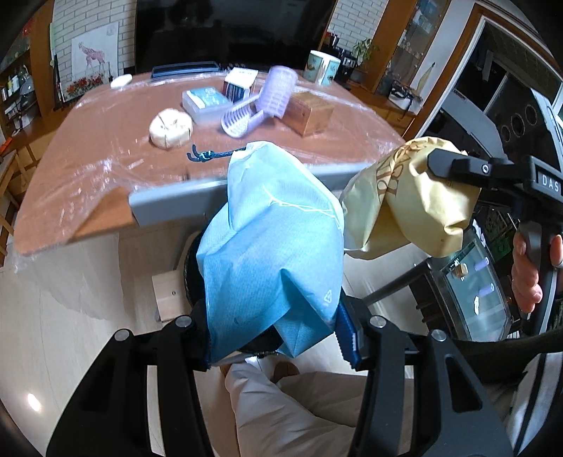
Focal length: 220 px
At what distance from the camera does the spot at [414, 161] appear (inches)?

4.5

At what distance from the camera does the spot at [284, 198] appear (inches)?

4.3

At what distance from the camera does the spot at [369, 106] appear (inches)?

62.4

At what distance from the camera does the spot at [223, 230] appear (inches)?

4.1

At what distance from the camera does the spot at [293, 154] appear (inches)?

10.3

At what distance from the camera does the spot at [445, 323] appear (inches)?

20.5

